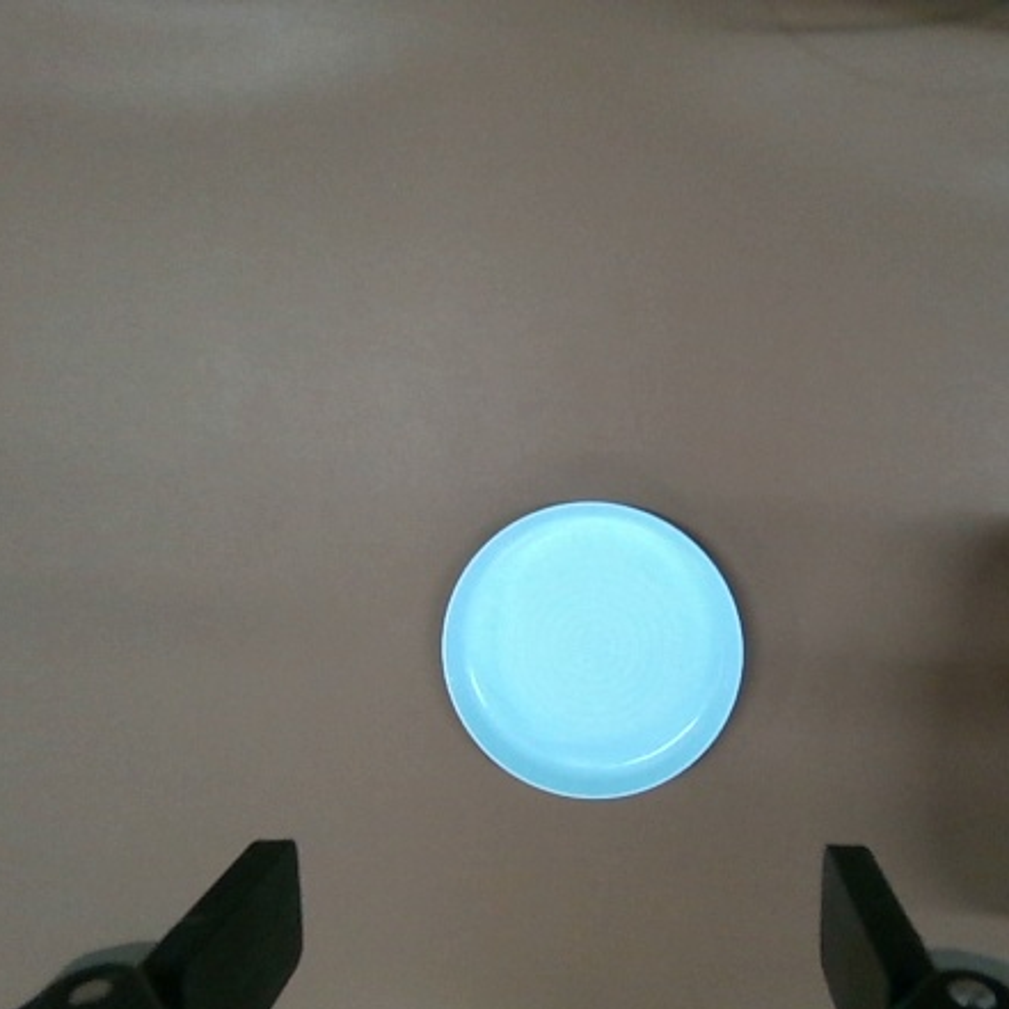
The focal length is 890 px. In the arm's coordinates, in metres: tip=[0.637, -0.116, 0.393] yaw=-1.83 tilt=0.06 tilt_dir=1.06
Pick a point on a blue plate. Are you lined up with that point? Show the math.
Blue plate: pixel (591, 646)
Spot straight below the gripper: (636, 612)
Offset right in the image ≈ -0.030 m
Offset up in the image ≈ -0.021 m
Image right, in the arm's axes = (cos(yaw), sin(yaw)) = (cos(-1.83), sin(-1.83)) = (-0.256, -0.967)
Image up, in the arm's axes = (-sin(yaw), cos(yaw)) = (0.967, -0.256)
Move = offset right · image right + offset up · image up = -0.030 · (-0.256, -0.967) + (-0.021) · (0.967, -0.256) = (-0.013, 0.034) m
Goal = tip + move = (0.637, -0.116) + (-0.013, 0.034) = (0.624, -0.082) m
Length of the move = √((-0.013)² + 0.034²) = 0.036 m
Lined up (within 0.02 m)? 0.036 ≥ 0.02, so no
